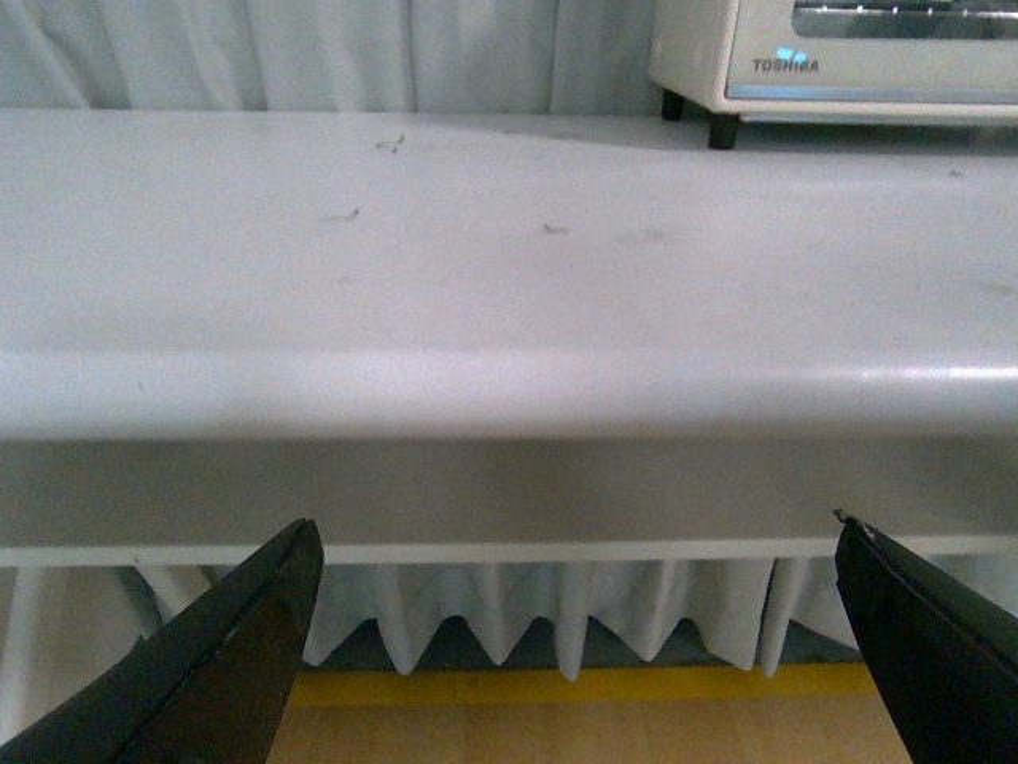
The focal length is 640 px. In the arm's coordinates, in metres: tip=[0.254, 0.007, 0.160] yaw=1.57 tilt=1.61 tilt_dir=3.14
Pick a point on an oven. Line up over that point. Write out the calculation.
Oven: at (692, 48)
Where the gripper would land: (552, 648)
Offset right in the picture ≈ 0.122 m
Offset up in the picture ≈ 0.423 m
Picture right, in the arm's axes = (cos(yaw), sin(yaw)) = (cos(1.57), sin(1.57)) = (0.001, 1.000)
Picture up, in the arm's axes = (-sin(yaw), cos(yaw)) = (-1.000, 0.001)
Move = offset right × picture right + offset up × picture up = 0.122 × (0.001, 1.000) + 0.423 × (-1.000, 0.001) = (-0.423, 0.122) m
Target = tip + move = (0.254, 0.007) + (-0.423, 0.122) = (-0.169, 0.129) m
Length of the move = √((-0.423)² + 0.122²) = 0.440 m
Lined up already (within 0.02 m)? 0.440 ≥ 0.02, so no
